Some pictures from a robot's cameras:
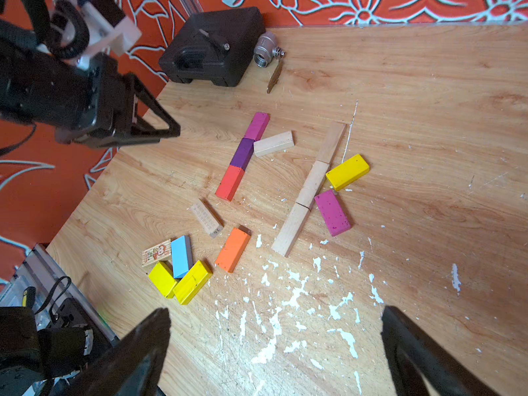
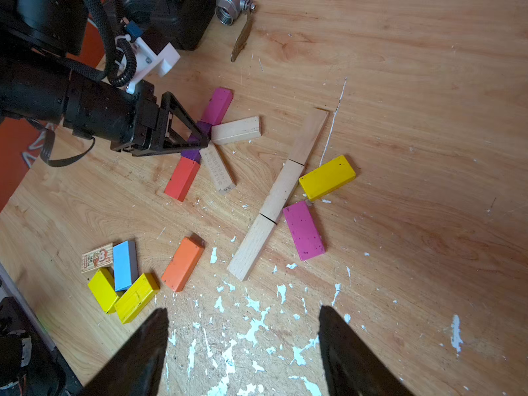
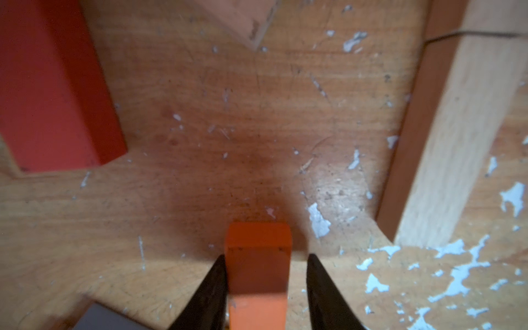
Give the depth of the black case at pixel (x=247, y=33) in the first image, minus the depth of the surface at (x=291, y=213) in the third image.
41 cm.
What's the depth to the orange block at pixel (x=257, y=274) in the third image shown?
About 8 cm.
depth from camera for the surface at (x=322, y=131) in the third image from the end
About 40 cm.
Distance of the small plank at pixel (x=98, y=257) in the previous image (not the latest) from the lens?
About 32 cm.
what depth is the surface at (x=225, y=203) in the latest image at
About 9 cm.
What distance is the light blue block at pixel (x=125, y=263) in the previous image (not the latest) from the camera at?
About 31 cm.
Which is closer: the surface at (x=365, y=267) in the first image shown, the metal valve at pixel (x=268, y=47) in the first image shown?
The surface at (x=365, y=267) in the first image shown.
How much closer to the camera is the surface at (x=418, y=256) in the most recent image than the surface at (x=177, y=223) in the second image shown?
22 cm.
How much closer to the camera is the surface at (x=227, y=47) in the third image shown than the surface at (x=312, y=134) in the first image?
33 cm.
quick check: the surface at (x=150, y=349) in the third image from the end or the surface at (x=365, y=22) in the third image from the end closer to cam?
The surface at (x=150, y=349) in the third image from the end.
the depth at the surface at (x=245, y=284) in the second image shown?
About 28 cm.
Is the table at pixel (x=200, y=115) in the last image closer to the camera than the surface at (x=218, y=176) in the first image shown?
Yes.
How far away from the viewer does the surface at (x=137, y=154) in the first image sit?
About 57 cm.
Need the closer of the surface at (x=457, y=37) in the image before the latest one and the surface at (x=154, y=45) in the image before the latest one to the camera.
The surface at (x=154, y=45) in the image before the latest one.
